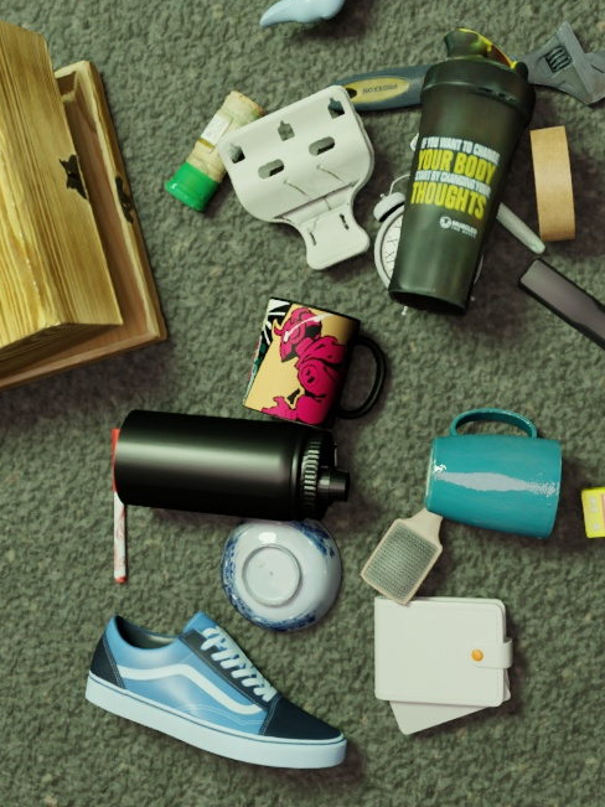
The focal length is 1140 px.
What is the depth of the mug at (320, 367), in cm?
99.5
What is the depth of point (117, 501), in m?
1.047
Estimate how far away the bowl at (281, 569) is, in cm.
100.4
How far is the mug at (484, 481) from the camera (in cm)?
95.6
